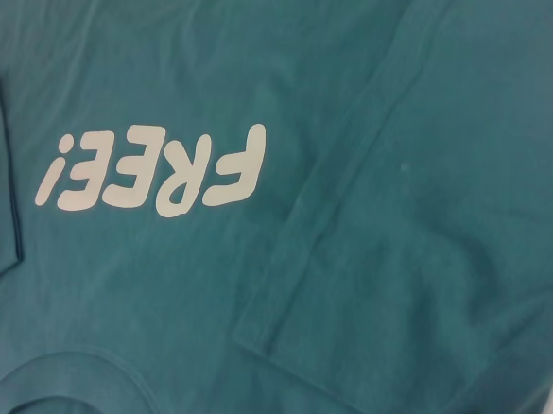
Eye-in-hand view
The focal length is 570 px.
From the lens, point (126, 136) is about 34 centimeters away.
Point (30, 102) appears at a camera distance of 40 centimeters.
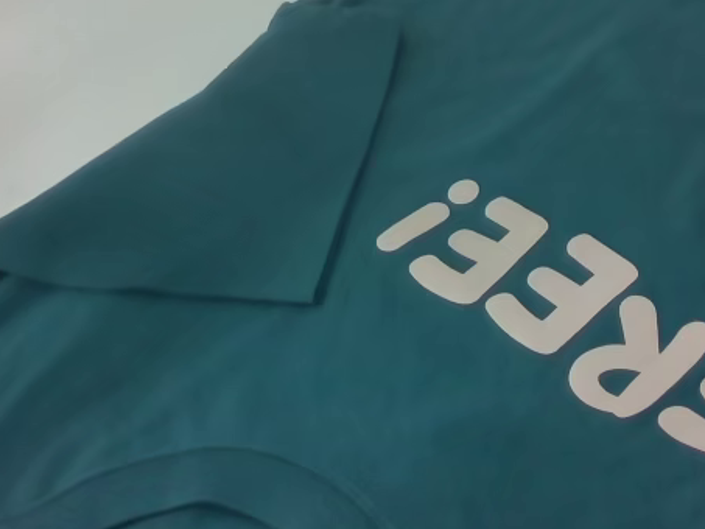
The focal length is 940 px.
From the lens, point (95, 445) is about 37 centimeters away.
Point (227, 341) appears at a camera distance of 39 centimeters.
